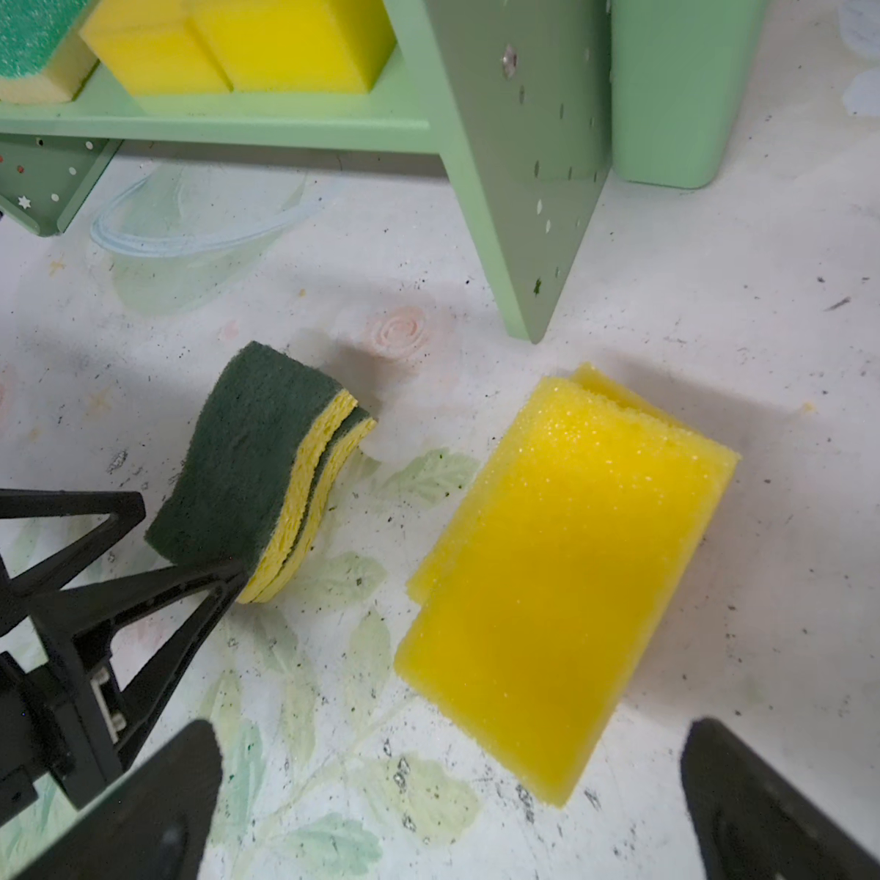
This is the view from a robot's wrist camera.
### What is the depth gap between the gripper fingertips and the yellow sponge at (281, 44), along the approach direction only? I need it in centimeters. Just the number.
15.4

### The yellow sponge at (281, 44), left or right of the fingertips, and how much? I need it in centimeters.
left: 5.7

